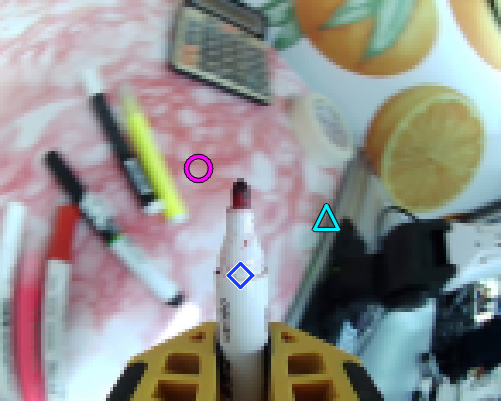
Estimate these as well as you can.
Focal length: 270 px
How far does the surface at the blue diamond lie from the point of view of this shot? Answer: 0.065m or so.
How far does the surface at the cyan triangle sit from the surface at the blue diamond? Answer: Roughly 0.301m.
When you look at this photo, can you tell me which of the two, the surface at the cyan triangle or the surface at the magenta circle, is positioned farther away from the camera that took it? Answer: My answer is the surface at the cyan triangle.
